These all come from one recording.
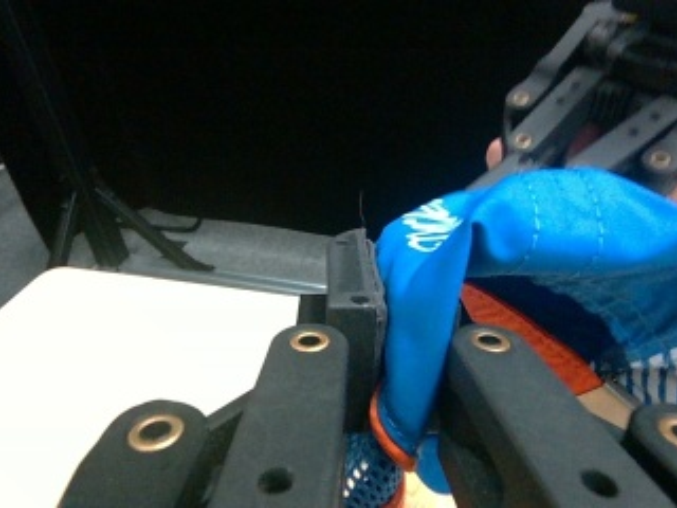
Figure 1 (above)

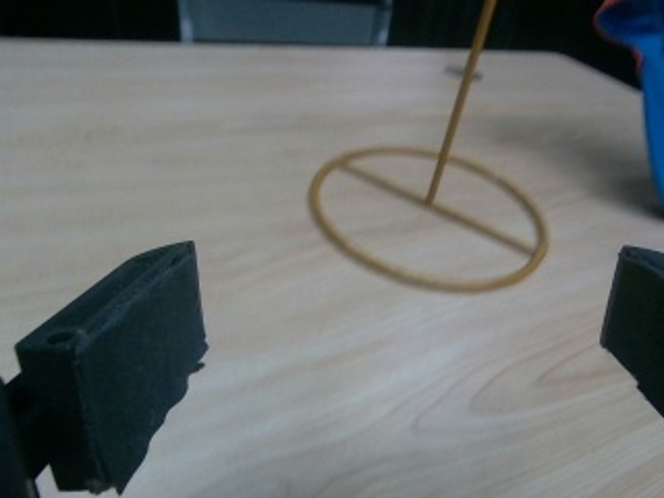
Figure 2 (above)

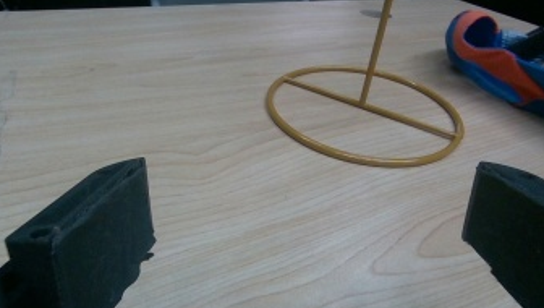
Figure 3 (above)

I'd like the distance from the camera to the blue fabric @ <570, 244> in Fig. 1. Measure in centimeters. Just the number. 8
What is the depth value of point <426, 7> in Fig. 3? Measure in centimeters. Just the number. 62
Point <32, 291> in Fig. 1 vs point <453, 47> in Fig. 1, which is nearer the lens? point <32, 291> in Fig. 1
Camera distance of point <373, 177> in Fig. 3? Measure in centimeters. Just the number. 22
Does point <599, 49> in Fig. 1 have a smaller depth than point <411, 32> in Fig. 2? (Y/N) Y
